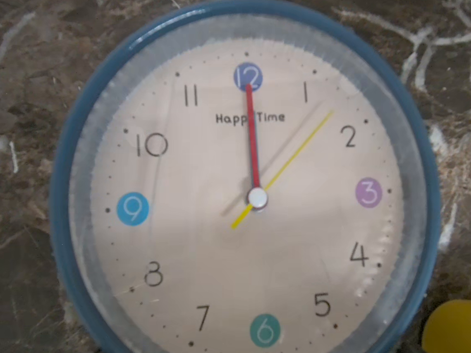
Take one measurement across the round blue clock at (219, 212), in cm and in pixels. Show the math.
Physical size ≈ 12.5 cm
Edges: (52, 241), (436, 175)
Apparent size = √((436 - 52)² + (241 - 175)²) = 390 px
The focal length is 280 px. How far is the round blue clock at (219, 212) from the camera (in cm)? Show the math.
Distance = focal length · physical size / apparent size = 280 · 12.5 / 390 = 9.0 cm
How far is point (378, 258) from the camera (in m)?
0.097
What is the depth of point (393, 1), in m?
0.139
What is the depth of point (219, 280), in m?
0.091
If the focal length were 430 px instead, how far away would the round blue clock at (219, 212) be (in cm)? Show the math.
Distance = focal length · physical size / apparent size = 430 · 12.5 / 390 = 13.8 cm
